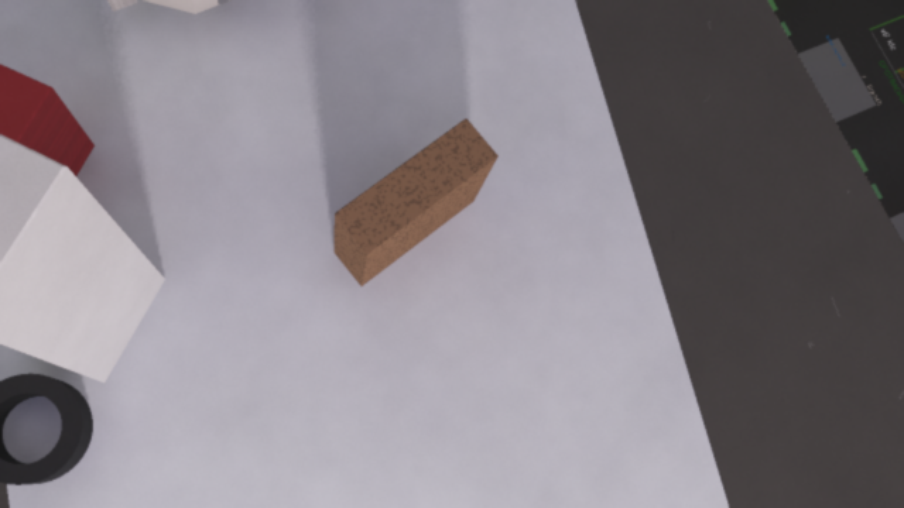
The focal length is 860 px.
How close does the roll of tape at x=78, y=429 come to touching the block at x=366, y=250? 14.0 cm
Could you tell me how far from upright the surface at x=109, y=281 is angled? 0°
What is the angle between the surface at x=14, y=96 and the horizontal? 0°
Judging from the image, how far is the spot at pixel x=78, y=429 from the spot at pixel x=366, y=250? 15.8 cm
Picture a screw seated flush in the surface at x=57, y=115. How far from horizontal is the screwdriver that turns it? 0°
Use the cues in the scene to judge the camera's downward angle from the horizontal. 74°
